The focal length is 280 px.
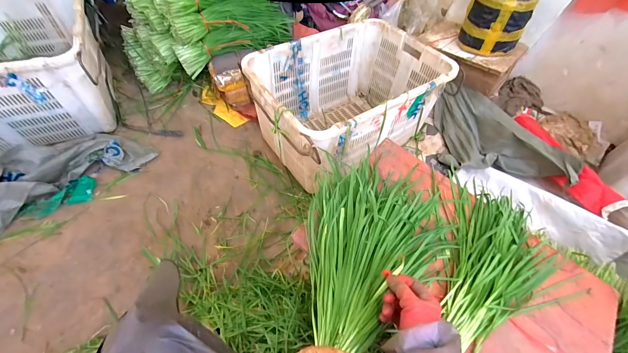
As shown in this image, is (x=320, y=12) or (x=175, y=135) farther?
(x=320, y=12)

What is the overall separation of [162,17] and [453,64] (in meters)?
1.11

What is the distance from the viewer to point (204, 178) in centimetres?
109.1

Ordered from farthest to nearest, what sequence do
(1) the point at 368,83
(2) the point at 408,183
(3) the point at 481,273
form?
(1) the point at 368,83, (2) the point at 408,183, (3) the point at 481,273

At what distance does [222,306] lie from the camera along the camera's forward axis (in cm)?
79.8

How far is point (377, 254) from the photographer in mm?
537

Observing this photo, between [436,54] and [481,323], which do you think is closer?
[481,323]

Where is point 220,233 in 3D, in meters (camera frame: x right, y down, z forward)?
(-0.323, 0.199, 0.986)

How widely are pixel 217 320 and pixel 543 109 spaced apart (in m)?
1.85

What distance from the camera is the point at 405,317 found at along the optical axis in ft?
1.32

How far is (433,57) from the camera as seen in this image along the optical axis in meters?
1.10

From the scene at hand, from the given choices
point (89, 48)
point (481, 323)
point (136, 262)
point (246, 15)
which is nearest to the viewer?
point (481, 323)

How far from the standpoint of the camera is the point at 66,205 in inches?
37.51

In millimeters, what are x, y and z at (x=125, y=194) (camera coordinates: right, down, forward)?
(-672, 63, 1014)

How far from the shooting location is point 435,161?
119.1cm

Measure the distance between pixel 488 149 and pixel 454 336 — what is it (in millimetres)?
1100

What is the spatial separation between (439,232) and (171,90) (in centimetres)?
132.5

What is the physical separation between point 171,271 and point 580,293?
0.83m

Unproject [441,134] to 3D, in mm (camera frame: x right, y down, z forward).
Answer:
(571, -187, 1271)

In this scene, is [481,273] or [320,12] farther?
[320,12]

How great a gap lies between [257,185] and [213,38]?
64.8 centimetres

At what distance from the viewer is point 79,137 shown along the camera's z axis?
1.08 m

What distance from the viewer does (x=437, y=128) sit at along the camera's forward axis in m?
1.30
